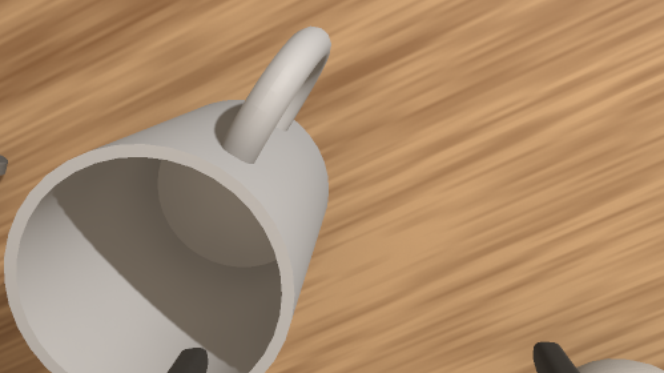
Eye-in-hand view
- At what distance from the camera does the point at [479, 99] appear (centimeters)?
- 21.8 centimeters
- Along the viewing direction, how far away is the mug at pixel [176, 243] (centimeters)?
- 23.3 centimeters
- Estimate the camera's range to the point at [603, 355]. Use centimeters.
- 24.0 centimeters
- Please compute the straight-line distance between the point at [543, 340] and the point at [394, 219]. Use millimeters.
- 81 millimeters
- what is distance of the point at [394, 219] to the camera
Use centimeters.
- 23.2 centimeters
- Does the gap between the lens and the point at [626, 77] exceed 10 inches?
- no
